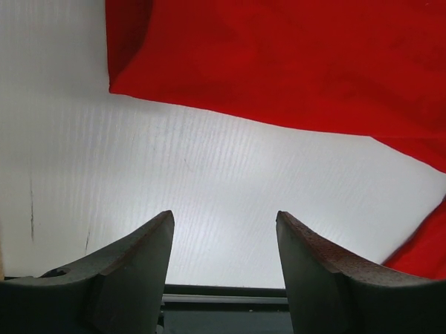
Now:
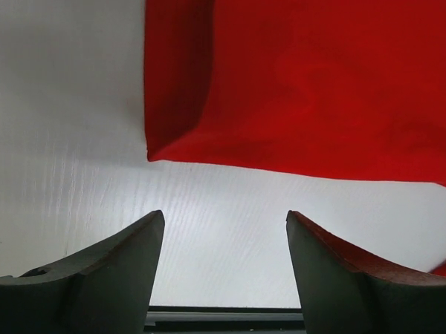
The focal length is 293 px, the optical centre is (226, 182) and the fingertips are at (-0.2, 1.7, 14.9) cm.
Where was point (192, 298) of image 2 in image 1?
[196, 277]
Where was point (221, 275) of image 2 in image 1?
[220, 255]
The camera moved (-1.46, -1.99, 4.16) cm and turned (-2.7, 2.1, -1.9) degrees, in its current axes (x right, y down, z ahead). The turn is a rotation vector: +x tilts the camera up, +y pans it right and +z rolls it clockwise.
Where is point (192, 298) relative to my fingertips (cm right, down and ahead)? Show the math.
Same point in image 1: (196, 277)
Lens distortion: small
Corrected for the turn = (196, 277) rotated by (2.7, -2.1, 1.9) degrees = (183, 261)
Parallax in y = 261 − 298 = -37 px
Pixels from centre = 261 − 182 = 79 px
Depth = (focal length × move down − pixels from centre × move ahead) / parallax = (293 × (-1.99) − 79 × 4.16) / (-37) = (-583.07 − 328.64) / (-37) = -911.71 / (-37) = 24.6 cm
Right of the camera = (x − centre x) × depth / focal length = (192 − 226) × 24.6 / 293 = -2.9 cm
Down from the camera = (y − centre y) × depth / focal length = (298 − 182) × 24.6 / 293 = 9.7 cm
Offset = (right, down, depth) − fingertips = (-2.9, 9.7, 24.6) − (-0.2, 1.7, 14.9) = (-2.7, 8.0, 9.7) cm
Between the fingers? no
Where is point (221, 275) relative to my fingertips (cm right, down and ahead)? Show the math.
Same point in image 1: (220, 255)
Lens distortion: small
Corrected for the turn = (220, 255) rotated by (2.7, -2.1, 1.9) degrees = (207, 240)
Parallax in y = 240 − 275 = -35 px
Pixels from centre = 240 − 182 = 58 px
Depth = (focal length × move down − pixels from centre × move ahead) / parallax = (293 × (-1.99) − 58 × 4.16) / (-35) = (-583.07 − 241.28) / (-35) = -824.35 / (-35) = 23.6 cm
Right of the camera = (x − centre x) × depth / focal length = (221 − 226) × 23.6 / 293 = -0.4 cm
Down from the camera = (y − centre y) × depth / focal length = (275 − 182) × 23.6 / 293 = 7.5 cm
Offset = (right, down, depth) − fingertips = (-0.4, 7.5, 23.6) − (-0.2, 1.7, 14.9) = (-0.2, 5.8, 8.7) cm
Between the fingers? no
